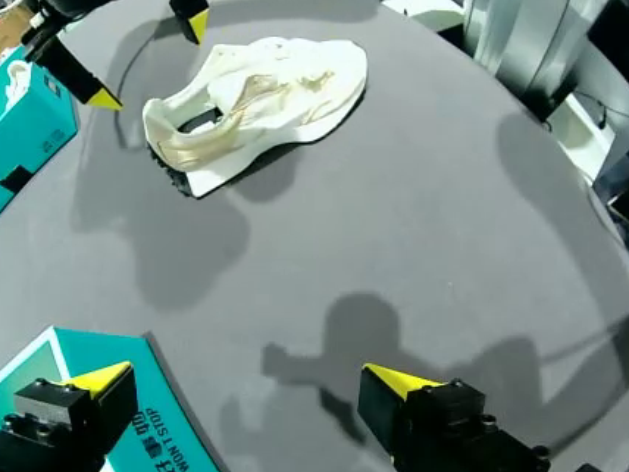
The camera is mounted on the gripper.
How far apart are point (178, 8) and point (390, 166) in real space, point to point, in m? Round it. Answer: Approximately 0.27 m.
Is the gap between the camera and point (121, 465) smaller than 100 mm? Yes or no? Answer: No.
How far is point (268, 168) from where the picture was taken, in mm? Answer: Somewhere near 357 mm.
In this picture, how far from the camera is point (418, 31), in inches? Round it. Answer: Somewhere near 17 in.
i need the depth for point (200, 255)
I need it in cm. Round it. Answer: 33 cm from the camera.
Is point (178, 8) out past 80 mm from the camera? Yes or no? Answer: Yes.
